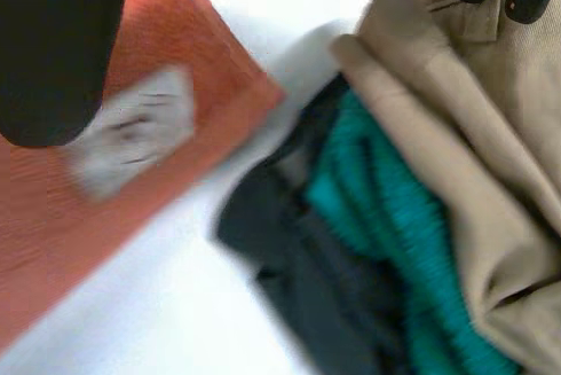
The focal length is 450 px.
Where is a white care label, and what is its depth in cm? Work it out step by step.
Position in the image: (135, 129)
Endpoints: (111, 98), (157, 162)
Apparent size = √((157 − 111)² + (162 − 98)²) = 79 px
True size ≈ 3.4 cm
Depth = focal length × true size ÷ apparent size = 450 × 3.4 ÷ 79 = 19.4 cm
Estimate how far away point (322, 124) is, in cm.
25.7
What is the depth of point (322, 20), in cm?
39.0
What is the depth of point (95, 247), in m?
0.17
